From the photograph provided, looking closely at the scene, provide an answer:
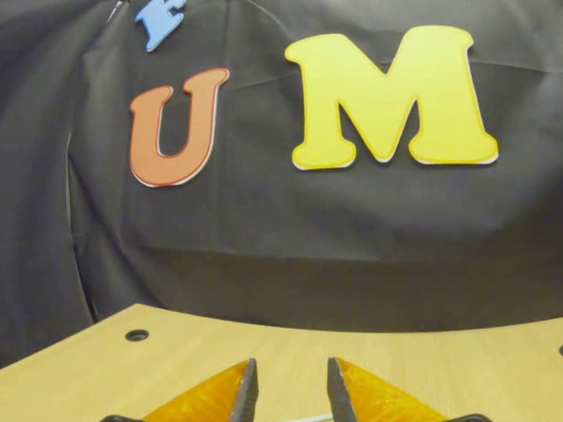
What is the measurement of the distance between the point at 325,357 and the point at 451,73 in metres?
0.619

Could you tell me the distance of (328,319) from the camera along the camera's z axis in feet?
1.761

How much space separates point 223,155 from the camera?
23.26 inches

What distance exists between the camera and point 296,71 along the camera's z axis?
52.6cm

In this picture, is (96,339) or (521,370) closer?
(521,370)

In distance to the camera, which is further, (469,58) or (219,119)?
(219,119)

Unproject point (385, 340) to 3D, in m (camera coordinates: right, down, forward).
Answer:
(0.200, 0.283, 0.480)

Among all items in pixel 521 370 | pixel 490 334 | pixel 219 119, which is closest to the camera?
pixel 521 370

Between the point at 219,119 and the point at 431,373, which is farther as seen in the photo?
the point at 219,119

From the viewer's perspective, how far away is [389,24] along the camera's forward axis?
432 millimetres

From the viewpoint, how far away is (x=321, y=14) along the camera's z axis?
1.608 feet

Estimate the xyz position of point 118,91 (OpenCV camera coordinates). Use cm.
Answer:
(-51.1, -43.3, 72.5)

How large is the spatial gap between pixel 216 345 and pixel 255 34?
78.1cm

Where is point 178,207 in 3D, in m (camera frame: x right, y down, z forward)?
(-0.236, -0.011, 0.634)

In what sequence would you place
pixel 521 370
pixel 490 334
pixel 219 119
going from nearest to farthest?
pixel 521 370 < pixel 490 334 < pixel 219 119

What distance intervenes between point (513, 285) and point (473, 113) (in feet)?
1.166

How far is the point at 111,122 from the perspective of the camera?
718 millimetres

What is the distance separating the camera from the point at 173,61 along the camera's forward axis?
659 millimetres

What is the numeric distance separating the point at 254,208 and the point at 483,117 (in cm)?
47.0

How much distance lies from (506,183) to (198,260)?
633 millimetres

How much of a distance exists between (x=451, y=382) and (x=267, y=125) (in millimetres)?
617

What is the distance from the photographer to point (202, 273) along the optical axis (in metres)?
0.620

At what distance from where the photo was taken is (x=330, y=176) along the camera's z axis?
50.9 centimetres
